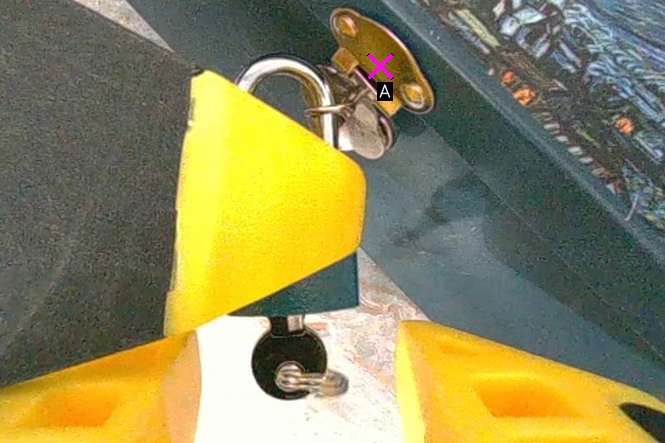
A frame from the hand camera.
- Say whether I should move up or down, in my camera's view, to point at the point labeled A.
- Up
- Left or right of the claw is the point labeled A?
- Right
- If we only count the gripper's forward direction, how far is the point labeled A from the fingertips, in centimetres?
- 2.4 cm
